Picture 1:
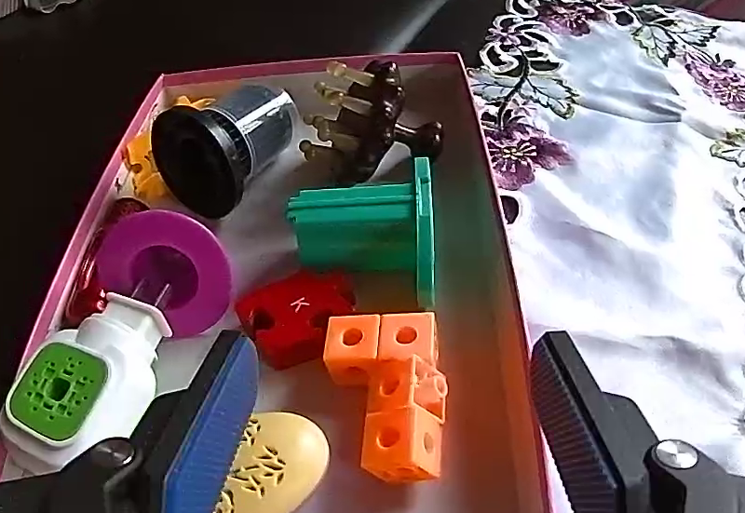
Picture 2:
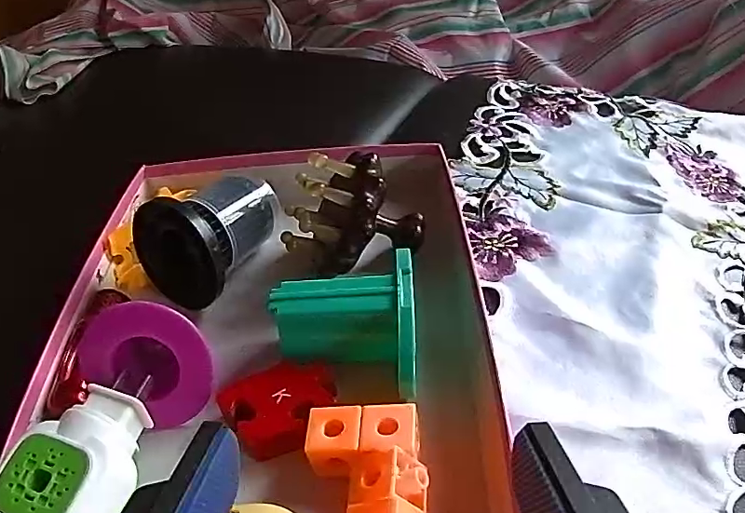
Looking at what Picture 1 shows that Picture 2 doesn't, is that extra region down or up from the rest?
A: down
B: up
A: down
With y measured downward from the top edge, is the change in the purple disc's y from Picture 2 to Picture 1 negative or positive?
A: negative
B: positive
A: negative
